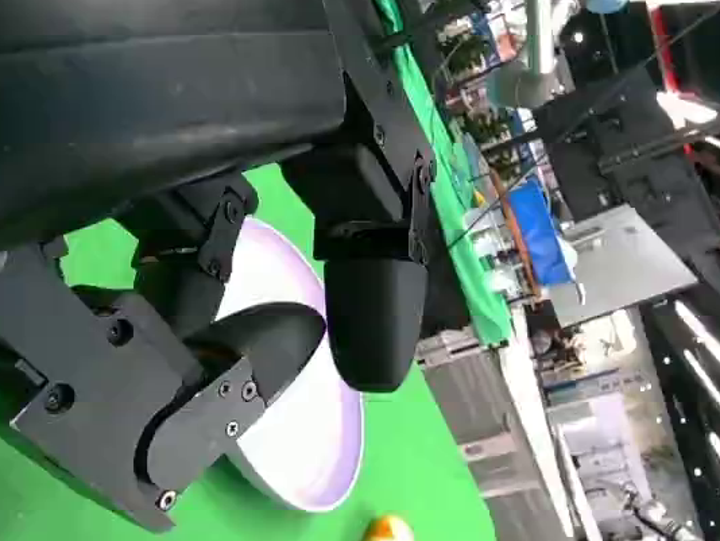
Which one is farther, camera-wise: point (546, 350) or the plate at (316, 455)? point (546, 350)
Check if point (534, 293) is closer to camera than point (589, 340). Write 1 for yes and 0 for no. 1
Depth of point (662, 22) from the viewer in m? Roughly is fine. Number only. 6.0
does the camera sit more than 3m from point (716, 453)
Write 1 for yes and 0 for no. 1
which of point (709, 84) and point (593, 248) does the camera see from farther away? point (709, 84)
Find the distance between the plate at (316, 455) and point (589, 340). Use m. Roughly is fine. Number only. 6.4
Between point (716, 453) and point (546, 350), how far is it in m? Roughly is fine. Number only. 2.0
